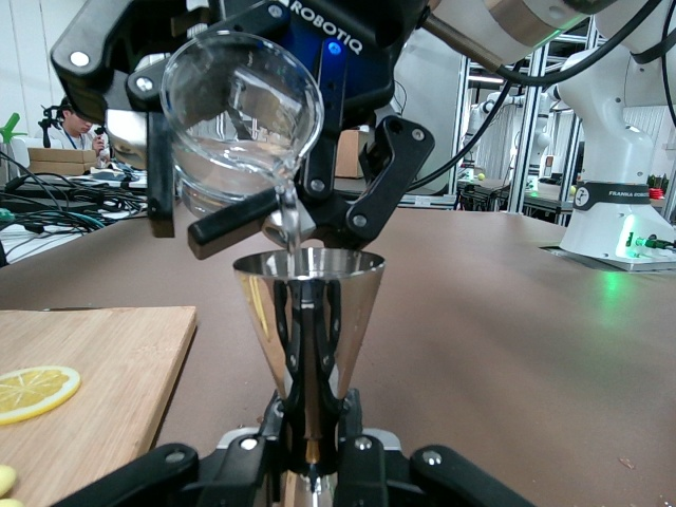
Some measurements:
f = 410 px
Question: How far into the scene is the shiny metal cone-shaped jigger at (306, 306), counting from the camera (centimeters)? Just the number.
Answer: 11.3

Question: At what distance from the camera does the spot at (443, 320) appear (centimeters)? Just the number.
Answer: 45.6

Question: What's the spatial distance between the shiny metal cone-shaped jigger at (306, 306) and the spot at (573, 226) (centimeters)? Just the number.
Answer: 85.8

